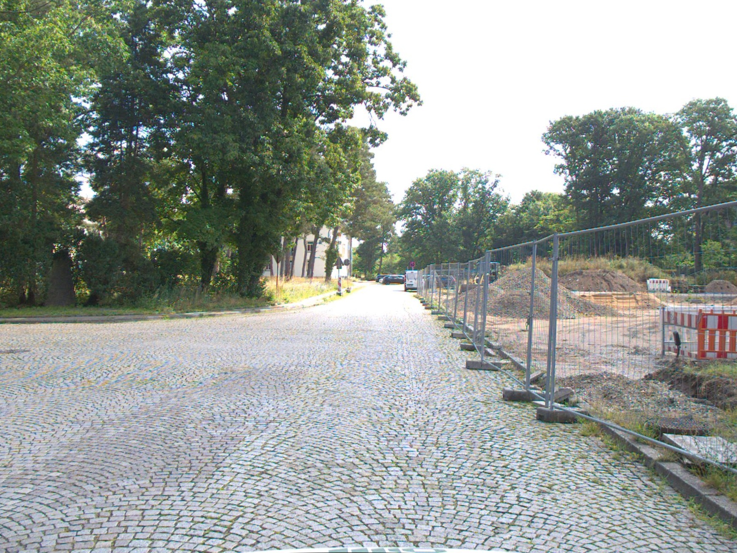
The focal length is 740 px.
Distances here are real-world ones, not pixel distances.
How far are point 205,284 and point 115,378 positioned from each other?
91.4ft

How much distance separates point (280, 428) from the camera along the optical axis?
7.06 m

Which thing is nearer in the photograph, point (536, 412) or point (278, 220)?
point (536, 412)

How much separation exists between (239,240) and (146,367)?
24599 mm

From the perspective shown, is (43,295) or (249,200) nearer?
(43,295)

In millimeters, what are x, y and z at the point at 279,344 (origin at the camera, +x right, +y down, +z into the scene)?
(-1919, 1394, 16008)

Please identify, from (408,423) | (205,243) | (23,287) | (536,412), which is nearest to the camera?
(408,423)

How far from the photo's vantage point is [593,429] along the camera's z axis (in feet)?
25.6

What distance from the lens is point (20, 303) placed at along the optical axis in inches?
1228

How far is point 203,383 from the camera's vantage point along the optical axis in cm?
1042

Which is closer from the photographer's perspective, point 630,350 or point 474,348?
point 474,348

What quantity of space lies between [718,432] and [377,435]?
3.05m

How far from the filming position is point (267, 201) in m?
39.2

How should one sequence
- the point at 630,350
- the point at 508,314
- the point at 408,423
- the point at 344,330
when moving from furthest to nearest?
the point at 508,314, the point at 344,330, the point at 630,350, the point at 408,423

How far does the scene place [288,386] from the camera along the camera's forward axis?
33.7 feet

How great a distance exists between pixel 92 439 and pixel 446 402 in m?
4.13

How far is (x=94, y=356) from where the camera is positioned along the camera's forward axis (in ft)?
44.9

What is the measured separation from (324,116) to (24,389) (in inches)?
1322

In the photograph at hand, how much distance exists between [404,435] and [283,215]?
27.8 m

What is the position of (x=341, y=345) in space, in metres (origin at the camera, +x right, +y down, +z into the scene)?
(-0.58, 1.40, 15.84)

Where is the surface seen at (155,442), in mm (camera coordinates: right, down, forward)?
(-1893, 1403, 6547)

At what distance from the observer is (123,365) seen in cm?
1234

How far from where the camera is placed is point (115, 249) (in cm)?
3150
